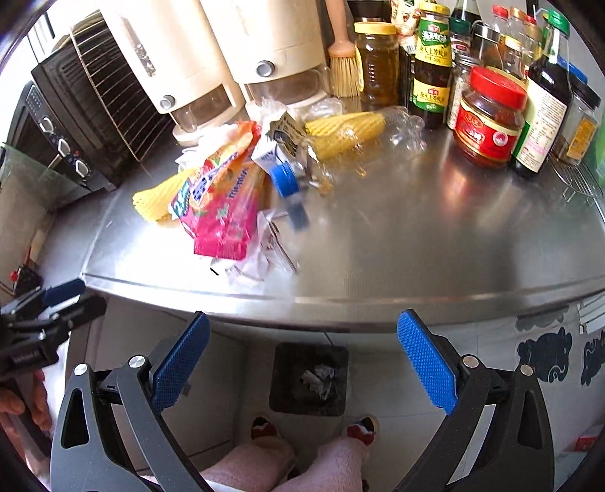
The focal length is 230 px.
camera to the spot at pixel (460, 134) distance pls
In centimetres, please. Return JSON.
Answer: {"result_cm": 20.2}
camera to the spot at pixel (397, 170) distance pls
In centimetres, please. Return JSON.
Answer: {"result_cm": 22.5}
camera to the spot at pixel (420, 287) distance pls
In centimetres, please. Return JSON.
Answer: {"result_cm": 16.3}
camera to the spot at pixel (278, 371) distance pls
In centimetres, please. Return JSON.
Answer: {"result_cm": 59.2}
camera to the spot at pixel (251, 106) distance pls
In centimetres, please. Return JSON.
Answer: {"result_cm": 34.6}
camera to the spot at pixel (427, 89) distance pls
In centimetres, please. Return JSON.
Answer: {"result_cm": 20.8}
